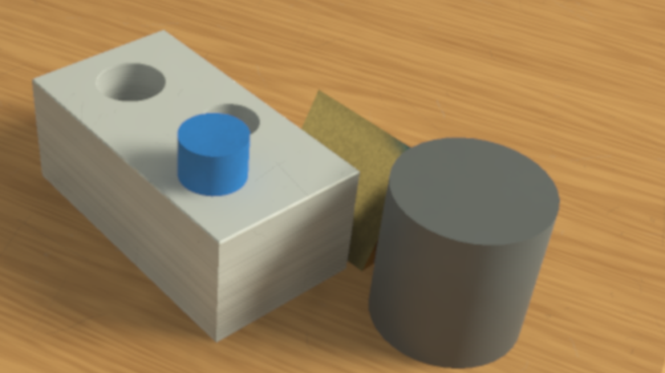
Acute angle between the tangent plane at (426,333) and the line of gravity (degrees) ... 0
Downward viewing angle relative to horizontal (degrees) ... 39
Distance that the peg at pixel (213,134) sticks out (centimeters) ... 1.8
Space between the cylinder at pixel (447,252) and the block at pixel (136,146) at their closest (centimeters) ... 1.3
